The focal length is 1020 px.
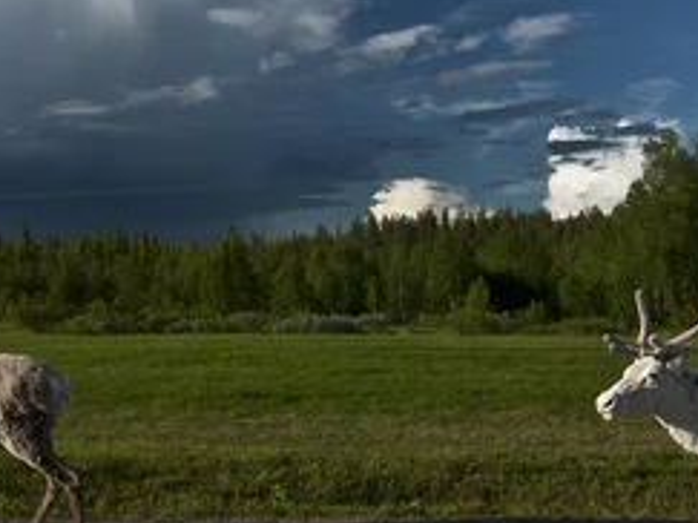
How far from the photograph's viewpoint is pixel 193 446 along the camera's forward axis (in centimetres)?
1495

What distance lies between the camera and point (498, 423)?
59.3ft

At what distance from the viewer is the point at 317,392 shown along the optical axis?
73.9 feet

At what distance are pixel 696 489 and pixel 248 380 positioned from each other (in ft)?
50.0

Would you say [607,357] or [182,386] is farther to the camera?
[607,357]

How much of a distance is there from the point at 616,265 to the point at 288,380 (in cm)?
4783

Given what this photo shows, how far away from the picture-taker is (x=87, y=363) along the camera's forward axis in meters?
29.7

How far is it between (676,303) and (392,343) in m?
35.9

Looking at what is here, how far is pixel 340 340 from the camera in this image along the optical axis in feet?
123

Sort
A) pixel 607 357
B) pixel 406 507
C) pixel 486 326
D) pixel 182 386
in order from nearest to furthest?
1. pixel 406 507
2. pixel 182 386
3. pixel 607 357
4. pixel 486 326

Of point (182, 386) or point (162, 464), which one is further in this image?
point (182, 386)

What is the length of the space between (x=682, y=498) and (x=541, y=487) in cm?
150

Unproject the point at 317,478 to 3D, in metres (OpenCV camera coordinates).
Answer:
(-0.36, 2.48, 11.47)

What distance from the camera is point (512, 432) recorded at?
55.6 ft

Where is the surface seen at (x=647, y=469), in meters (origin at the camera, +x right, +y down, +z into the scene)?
(3.56, 2.49, 11.83)

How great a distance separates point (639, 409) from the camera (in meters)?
6.95

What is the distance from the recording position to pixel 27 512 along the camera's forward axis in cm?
1050

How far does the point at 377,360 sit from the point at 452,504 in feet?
59.7

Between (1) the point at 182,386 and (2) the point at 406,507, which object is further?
(1) the point at 182,386

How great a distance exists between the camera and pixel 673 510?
9.78m

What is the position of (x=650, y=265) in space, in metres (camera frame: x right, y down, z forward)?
(19.68, 0.36, 66.03)

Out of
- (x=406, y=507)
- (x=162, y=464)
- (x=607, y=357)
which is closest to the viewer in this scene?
(x=406, y=507)

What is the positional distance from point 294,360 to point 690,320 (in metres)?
35.7
